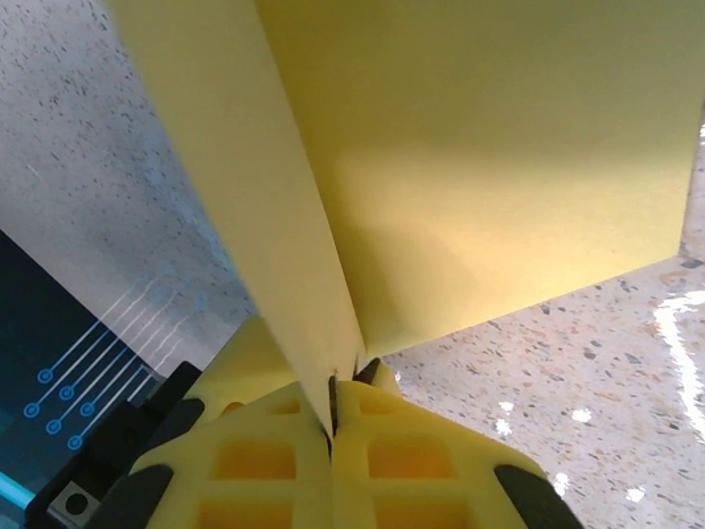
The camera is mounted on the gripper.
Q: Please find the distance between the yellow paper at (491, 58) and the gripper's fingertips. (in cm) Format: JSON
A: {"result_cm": 6.6}
